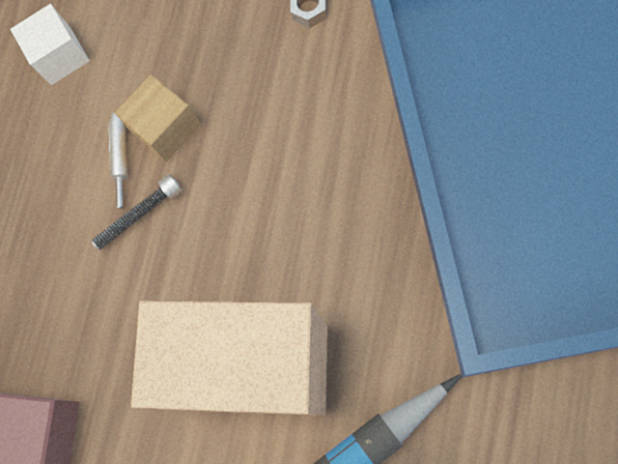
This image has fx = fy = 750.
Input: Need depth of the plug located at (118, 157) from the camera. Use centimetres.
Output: 40.8
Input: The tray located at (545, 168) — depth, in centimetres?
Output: 38.6
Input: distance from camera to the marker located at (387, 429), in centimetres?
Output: 34.9
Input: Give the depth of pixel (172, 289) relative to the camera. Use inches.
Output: 15.6
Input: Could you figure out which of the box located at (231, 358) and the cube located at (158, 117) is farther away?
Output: cube
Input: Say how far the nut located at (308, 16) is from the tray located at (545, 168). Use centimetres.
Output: 15.0
